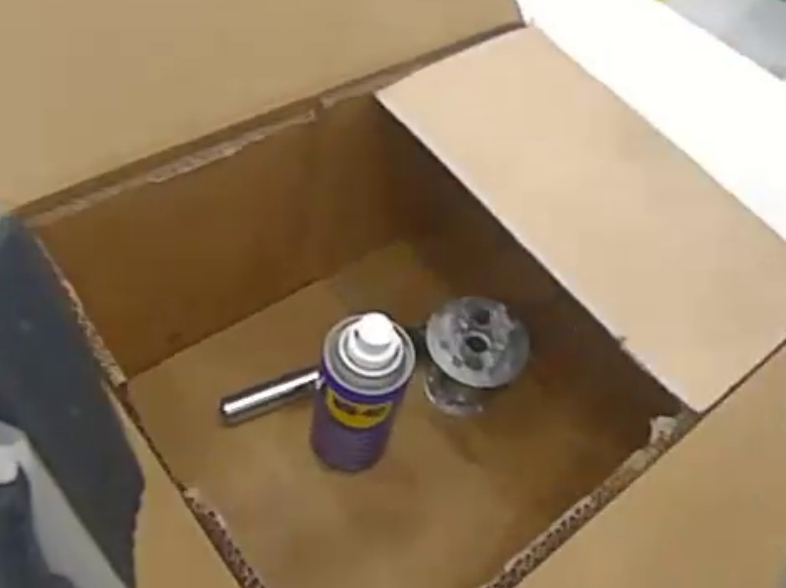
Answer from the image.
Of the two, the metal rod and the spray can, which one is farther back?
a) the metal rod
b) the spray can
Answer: a
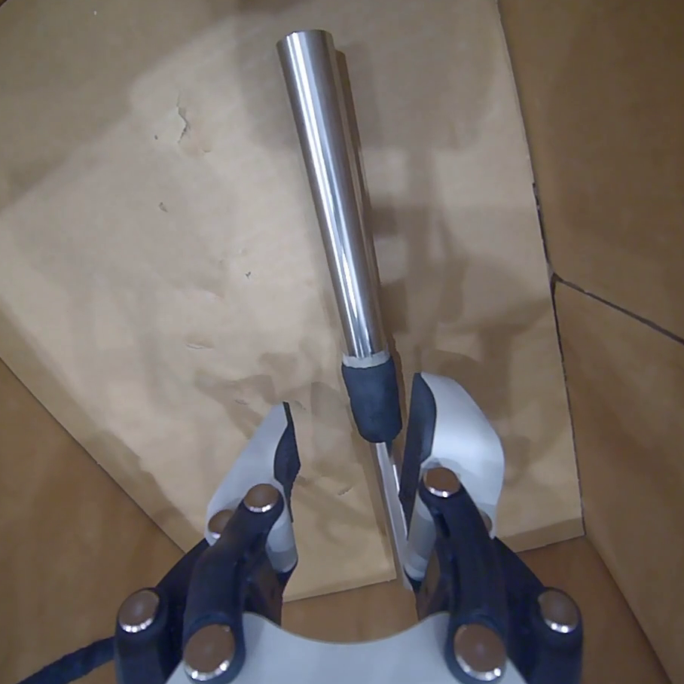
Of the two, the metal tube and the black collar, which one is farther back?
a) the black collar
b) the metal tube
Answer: a
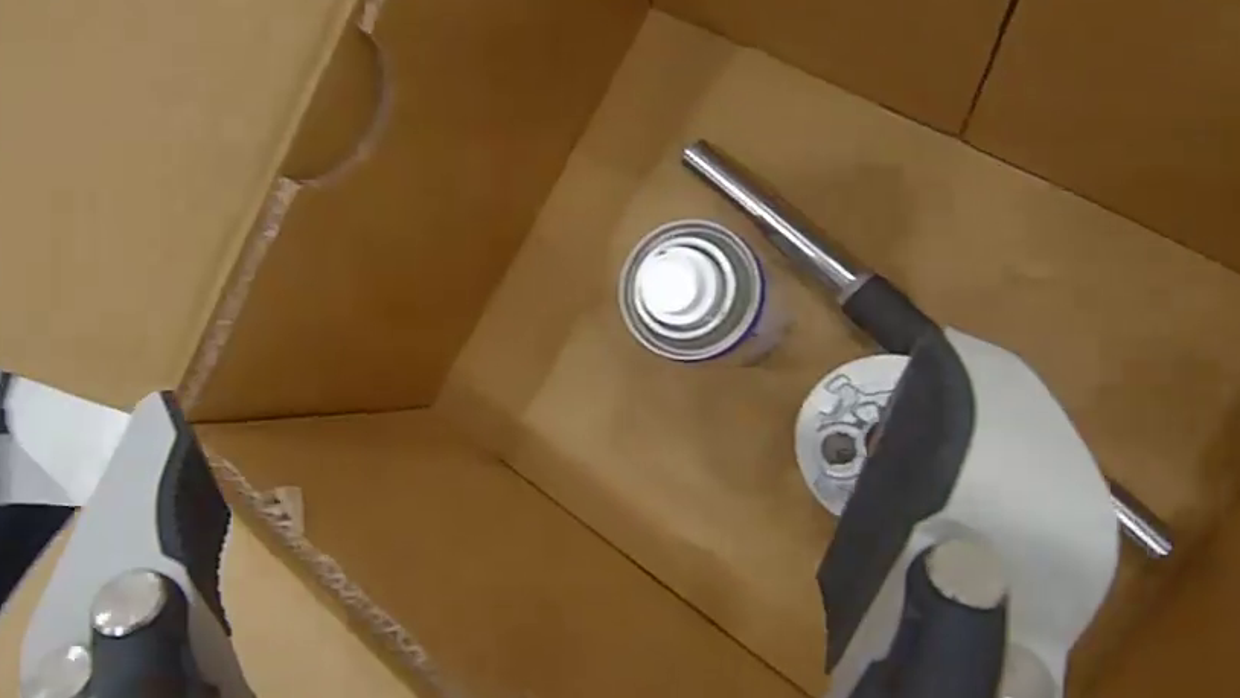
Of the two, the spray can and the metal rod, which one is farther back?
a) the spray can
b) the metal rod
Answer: b
